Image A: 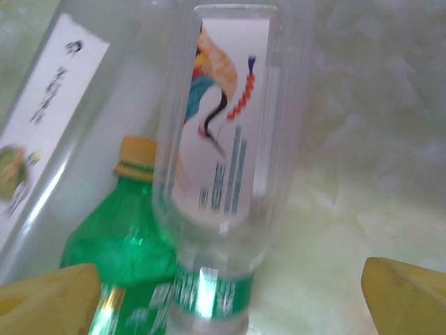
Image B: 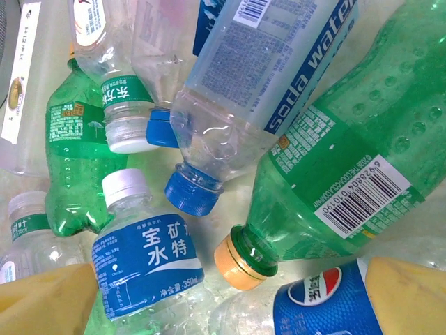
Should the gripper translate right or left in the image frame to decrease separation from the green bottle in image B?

right

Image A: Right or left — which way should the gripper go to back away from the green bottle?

right

